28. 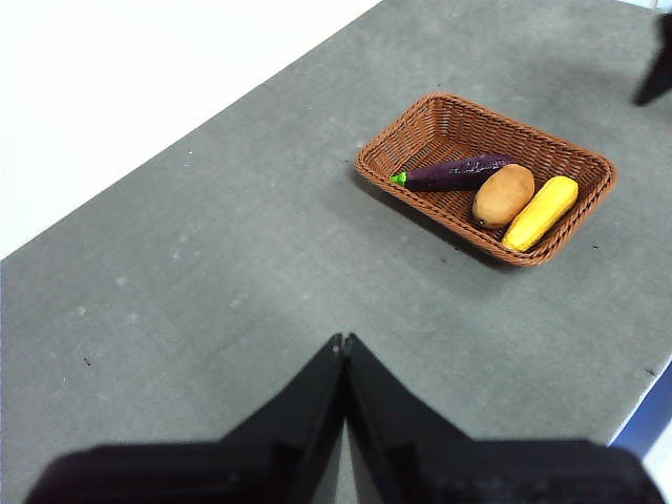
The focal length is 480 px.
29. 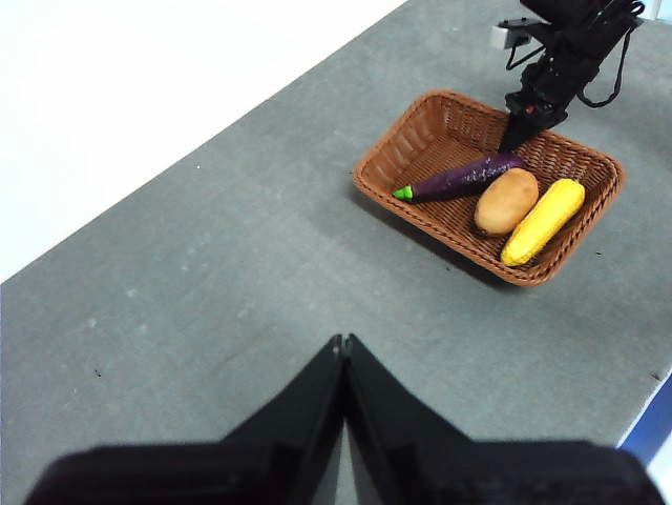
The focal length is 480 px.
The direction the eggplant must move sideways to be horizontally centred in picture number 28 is left.
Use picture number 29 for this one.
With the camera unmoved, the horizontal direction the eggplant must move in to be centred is left.
